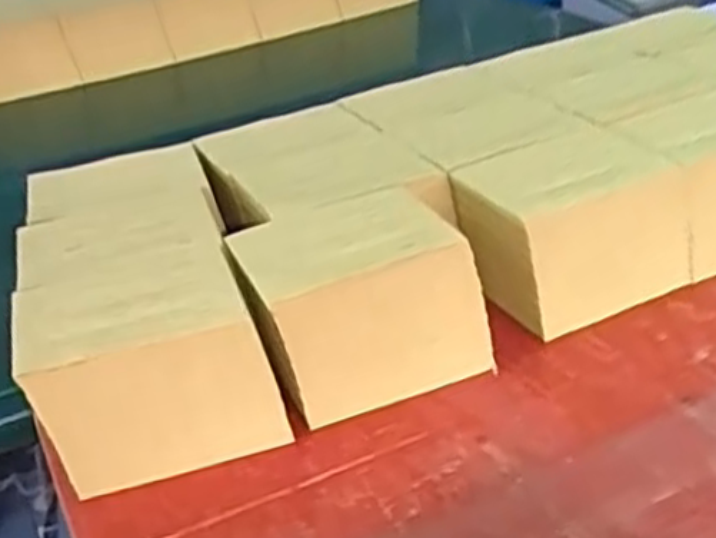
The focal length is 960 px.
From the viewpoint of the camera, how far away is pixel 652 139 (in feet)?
2.820

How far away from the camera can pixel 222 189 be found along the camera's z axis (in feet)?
2.793

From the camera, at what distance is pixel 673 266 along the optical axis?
0.832 metres

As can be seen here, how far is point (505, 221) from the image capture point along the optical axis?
761mm

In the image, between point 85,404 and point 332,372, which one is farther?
point 332,372

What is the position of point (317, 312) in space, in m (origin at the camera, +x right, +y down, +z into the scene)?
(-0.029, 0.032, 0.701)

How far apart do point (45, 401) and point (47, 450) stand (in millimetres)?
44

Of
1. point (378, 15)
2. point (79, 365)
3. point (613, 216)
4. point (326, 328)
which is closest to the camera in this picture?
point (79, 365)

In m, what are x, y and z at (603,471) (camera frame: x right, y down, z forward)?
(0.169, 0.139, 0.658)

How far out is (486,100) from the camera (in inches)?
36.98

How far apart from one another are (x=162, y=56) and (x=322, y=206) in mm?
866

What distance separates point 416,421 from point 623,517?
0.172m

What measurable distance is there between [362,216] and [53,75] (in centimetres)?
91.0

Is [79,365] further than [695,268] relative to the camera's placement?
No

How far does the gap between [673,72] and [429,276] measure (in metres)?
0.458

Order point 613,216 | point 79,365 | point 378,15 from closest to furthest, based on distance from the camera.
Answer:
point 79,365 < point 613,216 < point 378,15

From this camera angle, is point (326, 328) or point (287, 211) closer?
point (326, 328)

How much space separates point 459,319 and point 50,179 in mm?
417

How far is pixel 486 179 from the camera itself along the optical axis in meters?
0.821

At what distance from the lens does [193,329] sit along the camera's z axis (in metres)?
0.656

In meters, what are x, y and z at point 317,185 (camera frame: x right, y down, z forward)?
(-0.035, -0.072, 0.827)

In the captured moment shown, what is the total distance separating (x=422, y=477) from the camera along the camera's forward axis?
0.672 m

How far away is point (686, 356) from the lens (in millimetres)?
759
